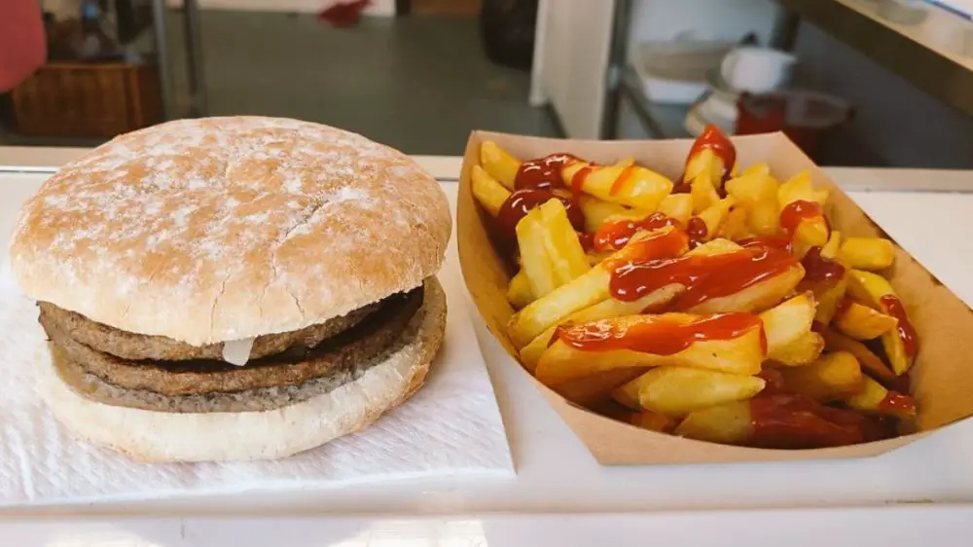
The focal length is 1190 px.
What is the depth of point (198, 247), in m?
0.311
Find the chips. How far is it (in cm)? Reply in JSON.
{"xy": [696, 307], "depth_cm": 32.7}
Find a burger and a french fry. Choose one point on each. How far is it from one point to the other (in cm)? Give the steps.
Burger: at (232, 288), depth ≈ 30.3 cm
French fry: at (691, 356), depth ≈ 30.9 cm
Difference in the image plane ≈ 11.9 cm
Depth difference = 30.9 − 30.3 = 0.6 cm
Distance = √(difference in the image plane² + depth difference²) = √(11.9² + 0.6²) = 11.9 cm
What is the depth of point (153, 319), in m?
0.303
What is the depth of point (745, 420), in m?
0.317
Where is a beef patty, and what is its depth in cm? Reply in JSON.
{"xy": [256, 369], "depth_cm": 31.9}
